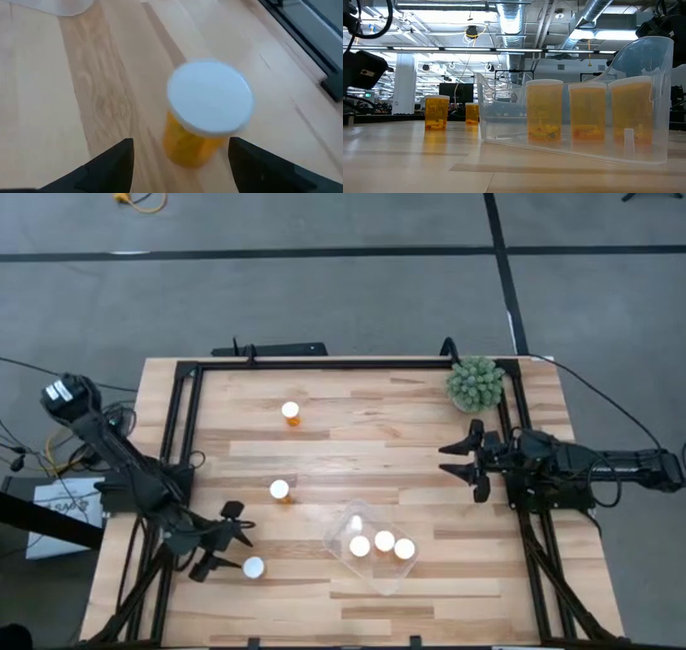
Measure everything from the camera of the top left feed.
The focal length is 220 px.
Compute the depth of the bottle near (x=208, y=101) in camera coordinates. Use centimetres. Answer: Close to 12.0 centimetres.
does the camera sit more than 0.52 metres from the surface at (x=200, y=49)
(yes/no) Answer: No.
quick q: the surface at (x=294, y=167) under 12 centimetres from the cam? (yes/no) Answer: Yes.
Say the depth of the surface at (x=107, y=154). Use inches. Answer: Depth: 3.3 inches.
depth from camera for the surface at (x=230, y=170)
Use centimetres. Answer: The camera is 16.8 centimetres from the surface at (x=230, y=170).
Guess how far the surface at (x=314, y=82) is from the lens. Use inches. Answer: 9.1 inches, roughly.
